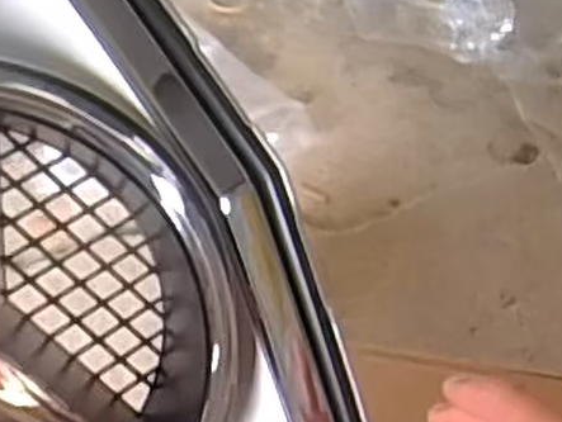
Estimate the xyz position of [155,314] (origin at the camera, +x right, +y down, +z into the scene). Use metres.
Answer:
(-0.047, 0.039, 0.363)

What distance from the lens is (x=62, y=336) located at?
35.4 centimetres

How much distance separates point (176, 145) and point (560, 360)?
770 millimetres

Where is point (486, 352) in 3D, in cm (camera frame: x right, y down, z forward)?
(23.1, 16.0, 102.1)

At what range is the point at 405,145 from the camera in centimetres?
128.0

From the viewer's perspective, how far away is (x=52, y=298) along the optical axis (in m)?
0.353

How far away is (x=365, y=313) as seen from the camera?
3.561 feet

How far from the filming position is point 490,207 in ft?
3.765

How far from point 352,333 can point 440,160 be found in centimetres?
30.4

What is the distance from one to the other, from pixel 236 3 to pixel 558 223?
68.3 cm

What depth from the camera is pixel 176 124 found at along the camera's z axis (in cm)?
34.4

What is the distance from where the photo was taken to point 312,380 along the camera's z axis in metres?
0.361

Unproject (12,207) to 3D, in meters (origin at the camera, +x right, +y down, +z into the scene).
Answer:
(-0.096, -0.002, 0.348)

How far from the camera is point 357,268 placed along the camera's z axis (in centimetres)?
112.2

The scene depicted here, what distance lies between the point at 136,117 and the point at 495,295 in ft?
2.622

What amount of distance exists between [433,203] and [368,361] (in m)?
0.306

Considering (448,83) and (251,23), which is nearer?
(448,83)

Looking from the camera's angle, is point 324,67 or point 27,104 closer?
point 27,104

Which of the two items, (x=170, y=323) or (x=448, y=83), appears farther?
(x=448, y=83)

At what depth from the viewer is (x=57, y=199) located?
0.354 meters

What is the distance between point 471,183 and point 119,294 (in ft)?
2.965

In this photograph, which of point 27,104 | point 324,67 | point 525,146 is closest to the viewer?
point 27,104

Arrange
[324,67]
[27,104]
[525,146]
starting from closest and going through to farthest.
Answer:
[27,104] → [525,146] → [324,67]
